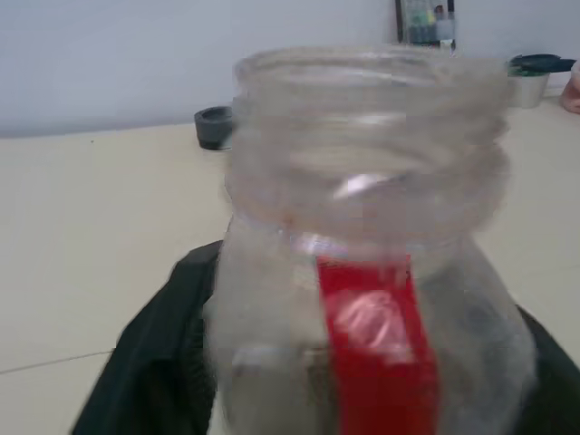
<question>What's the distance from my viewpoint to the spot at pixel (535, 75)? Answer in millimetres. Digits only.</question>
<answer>558</answer>
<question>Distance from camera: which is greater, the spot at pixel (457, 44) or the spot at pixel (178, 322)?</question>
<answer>spot at pixel (457, 44)</answer>
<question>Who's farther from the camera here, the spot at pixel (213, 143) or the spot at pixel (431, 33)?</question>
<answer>spot at pixel (431, 33)</answer>
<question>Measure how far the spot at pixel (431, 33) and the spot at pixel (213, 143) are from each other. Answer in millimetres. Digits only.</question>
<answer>367</answer>
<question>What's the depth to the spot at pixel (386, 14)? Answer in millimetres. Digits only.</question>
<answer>557</answer>
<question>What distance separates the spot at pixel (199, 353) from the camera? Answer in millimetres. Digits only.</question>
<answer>66</answer>
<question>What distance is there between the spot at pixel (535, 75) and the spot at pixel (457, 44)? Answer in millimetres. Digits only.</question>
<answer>130</answer>
